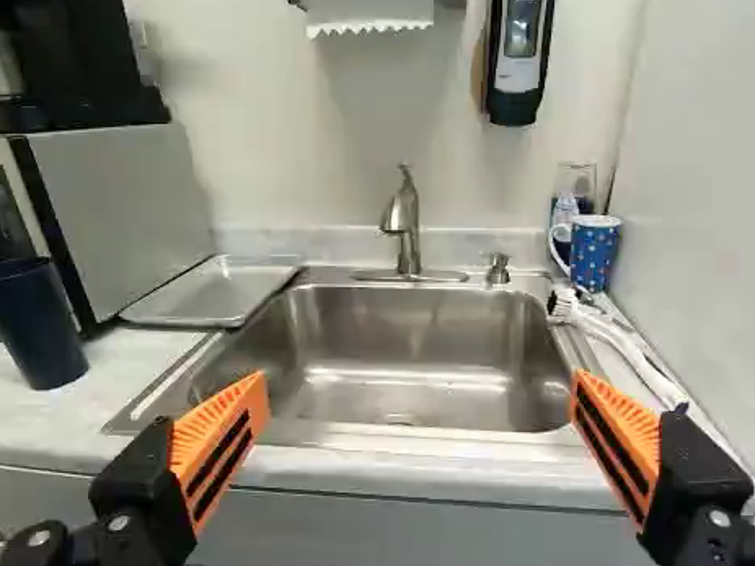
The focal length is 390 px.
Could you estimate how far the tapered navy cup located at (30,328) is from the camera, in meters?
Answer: The camera is 0.492m from the tapered navy cup located at (30,328).
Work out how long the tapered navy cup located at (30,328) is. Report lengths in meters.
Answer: About 0.182m.
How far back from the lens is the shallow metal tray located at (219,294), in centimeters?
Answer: Its depth is about 80.0cm.
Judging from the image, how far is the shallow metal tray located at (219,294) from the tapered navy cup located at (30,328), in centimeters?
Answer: The distance is about 32.5cm.
